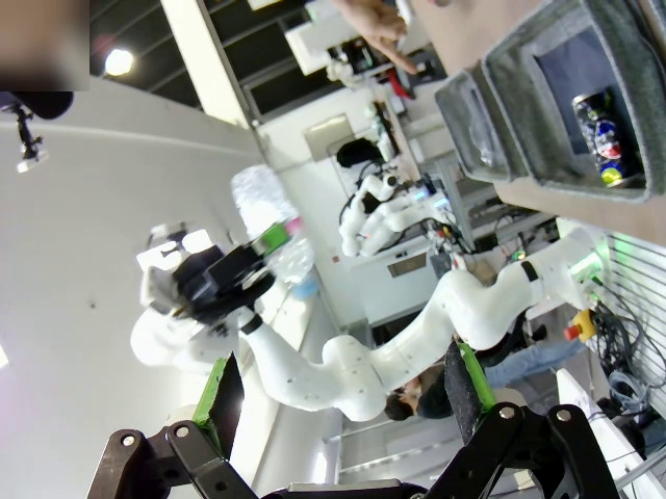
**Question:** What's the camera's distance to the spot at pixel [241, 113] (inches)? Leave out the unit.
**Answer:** 205.9

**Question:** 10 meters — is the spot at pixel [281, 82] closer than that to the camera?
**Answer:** yes

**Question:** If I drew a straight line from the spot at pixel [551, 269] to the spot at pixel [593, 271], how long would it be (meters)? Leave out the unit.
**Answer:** 0.111

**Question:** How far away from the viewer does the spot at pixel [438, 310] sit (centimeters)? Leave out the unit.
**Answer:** 86.4

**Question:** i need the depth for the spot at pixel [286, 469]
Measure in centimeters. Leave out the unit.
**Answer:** 271.1

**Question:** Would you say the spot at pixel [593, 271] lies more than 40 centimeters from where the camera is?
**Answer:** yes

